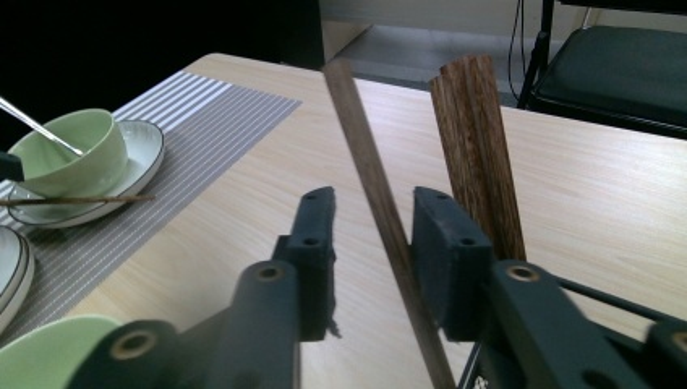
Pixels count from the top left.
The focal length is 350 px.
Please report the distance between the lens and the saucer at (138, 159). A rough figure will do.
18 in
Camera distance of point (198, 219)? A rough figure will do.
15 in
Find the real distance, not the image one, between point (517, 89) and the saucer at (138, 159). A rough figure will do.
58 in
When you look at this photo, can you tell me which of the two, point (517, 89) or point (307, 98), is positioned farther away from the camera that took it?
Point (517, 89)
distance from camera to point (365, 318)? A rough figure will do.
11 in
